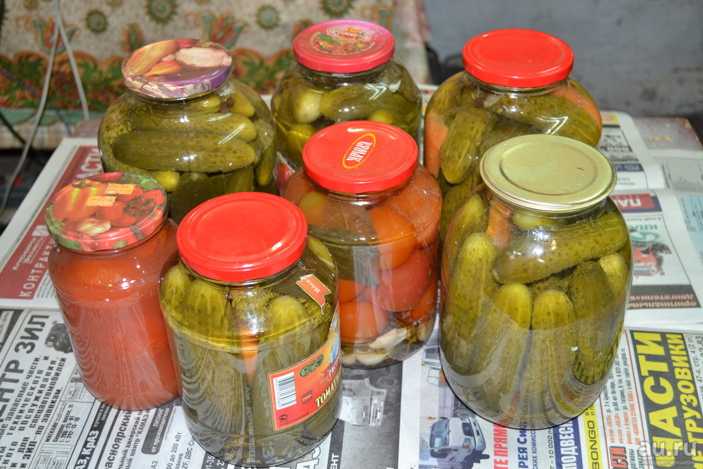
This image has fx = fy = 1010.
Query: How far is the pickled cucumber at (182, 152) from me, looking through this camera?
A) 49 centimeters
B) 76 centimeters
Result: B
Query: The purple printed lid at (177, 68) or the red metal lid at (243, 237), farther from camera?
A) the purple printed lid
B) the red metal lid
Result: A
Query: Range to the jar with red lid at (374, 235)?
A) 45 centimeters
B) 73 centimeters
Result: B
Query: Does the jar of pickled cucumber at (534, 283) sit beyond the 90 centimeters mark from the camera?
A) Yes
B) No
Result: B
